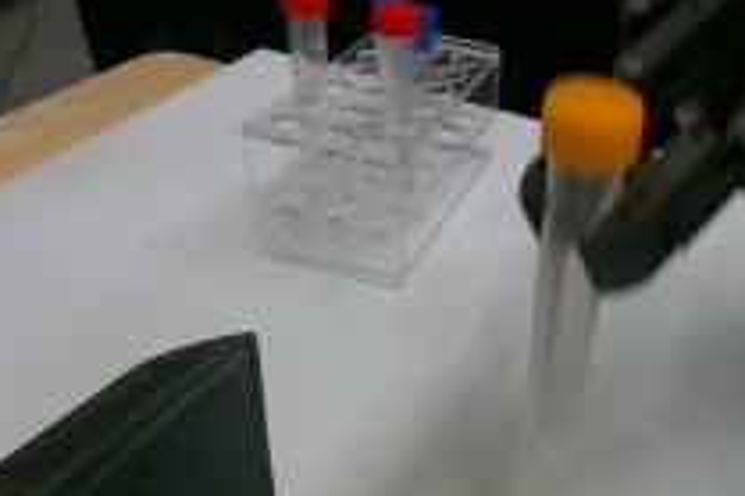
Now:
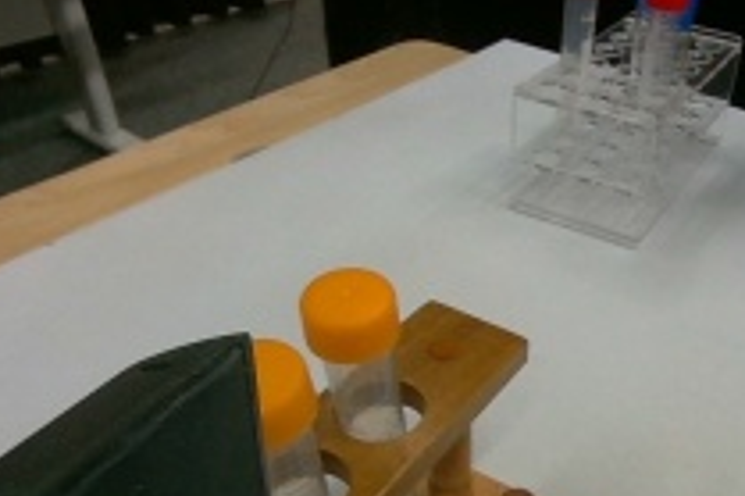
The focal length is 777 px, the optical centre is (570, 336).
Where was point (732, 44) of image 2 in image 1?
[489, 55]
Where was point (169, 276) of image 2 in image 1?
out of view
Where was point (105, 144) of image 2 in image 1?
out of view
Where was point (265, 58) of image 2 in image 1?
[18, 55]
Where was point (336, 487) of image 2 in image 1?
out of view
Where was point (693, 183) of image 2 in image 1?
[464, 204]
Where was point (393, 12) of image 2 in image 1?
[159, 3]
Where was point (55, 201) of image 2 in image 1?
out of view
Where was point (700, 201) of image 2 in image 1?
[471, 225]
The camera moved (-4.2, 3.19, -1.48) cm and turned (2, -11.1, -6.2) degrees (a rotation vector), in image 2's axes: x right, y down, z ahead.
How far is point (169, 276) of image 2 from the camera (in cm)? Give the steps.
Match in image 1: out of view, so can't triangulate
Depth ≈ 37.3 cm
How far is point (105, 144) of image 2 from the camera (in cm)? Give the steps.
Match in image 1: out of view, so can't triangulate
Depth ≈ 166.5 cm
